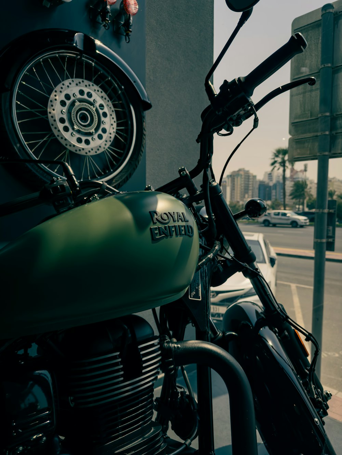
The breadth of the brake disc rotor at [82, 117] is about 1 foot.
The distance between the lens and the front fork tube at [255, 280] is 4 feet.
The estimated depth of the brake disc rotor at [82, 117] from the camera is 5 feet.
